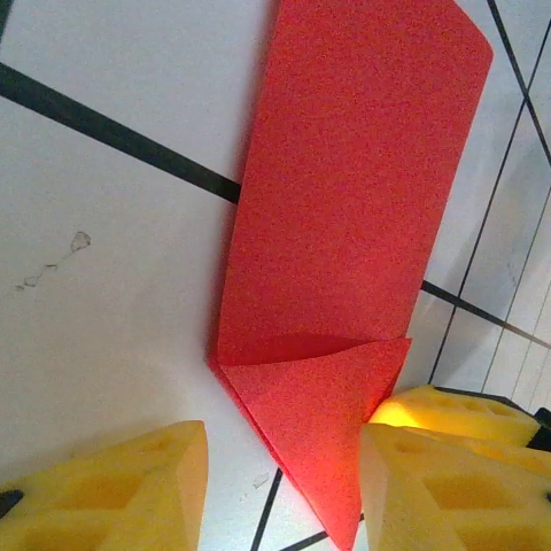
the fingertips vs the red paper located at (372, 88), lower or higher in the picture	lower
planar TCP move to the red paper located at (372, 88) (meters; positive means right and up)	[0.024, 0.064]
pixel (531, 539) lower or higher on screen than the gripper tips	lower
